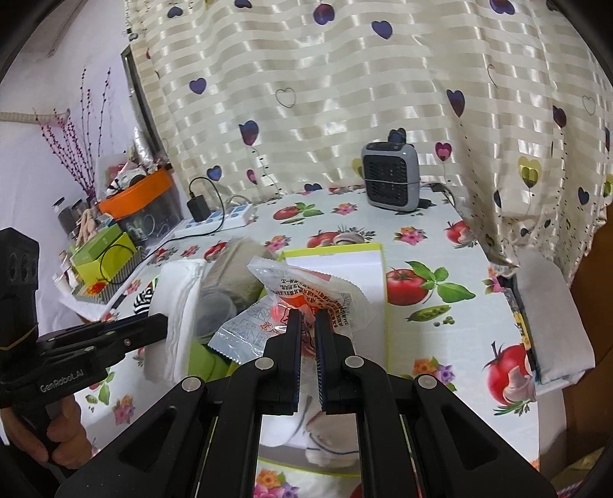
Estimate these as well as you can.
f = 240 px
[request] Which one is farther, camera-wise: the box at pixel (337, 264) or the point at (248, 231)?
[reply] point at (248, 231)
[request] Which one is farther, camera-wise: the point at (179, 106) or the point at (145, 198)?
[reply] point at (145, 198)
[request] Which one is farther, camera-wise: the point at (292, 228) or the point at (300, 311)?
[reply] point at (292, 228)
